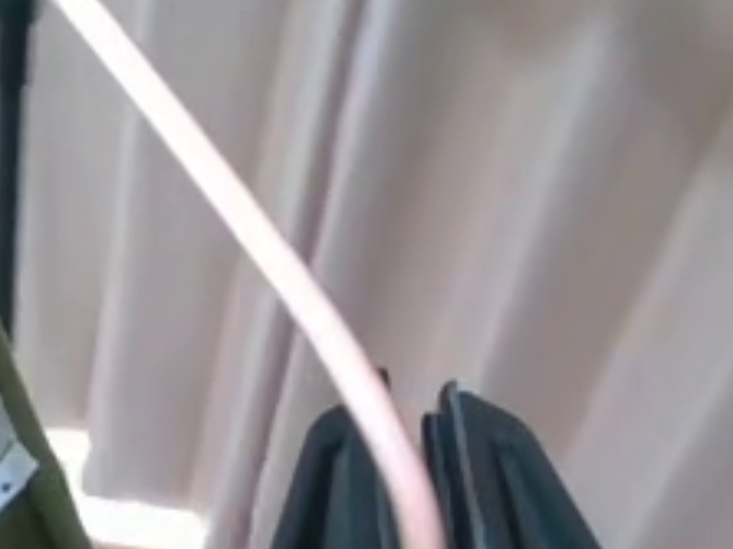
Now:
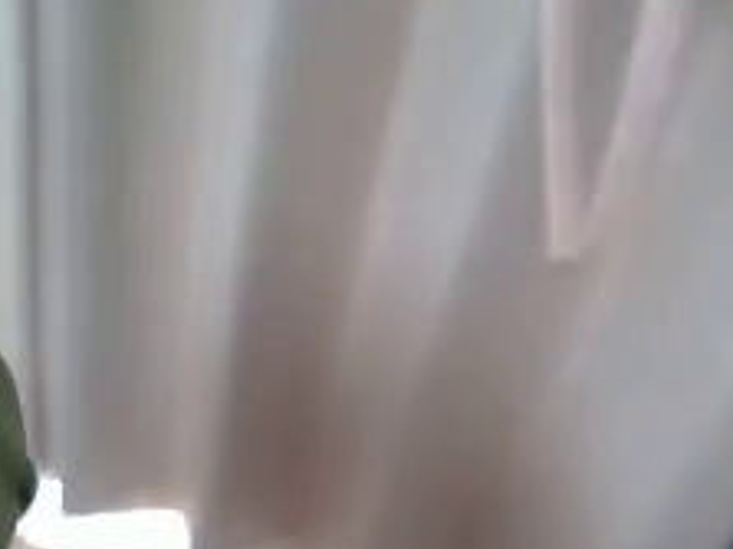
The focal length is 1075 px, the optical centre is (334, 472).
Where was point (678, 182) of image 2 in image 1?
out of view
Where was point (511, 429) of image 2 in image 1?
out of view
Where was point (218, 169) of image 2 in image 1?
[455, 355]
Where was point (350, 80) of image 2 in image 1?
[596, 301]
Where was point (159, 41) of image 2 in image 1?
[425, 239]
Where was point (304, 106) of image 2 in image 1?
[548, 316]
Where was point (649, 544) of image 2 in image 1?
out of view
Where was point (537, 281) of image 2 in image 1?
out of view
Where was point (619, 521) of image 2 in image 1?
out of view
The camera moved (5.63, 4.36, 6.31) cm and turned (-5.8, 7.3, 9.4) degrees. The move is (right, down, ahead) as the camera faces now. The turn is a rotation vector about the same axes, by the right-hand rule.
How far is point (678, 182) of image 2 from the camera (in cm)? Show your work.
Same point in image 1: out of view, so can't triangulate
Depth by eye ≈ 75.5 cm
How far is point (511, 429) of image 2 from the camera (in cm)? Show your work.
Same point in image 1: out of view, so can't triangulate
Depth by eye ≈ 97.0 cm
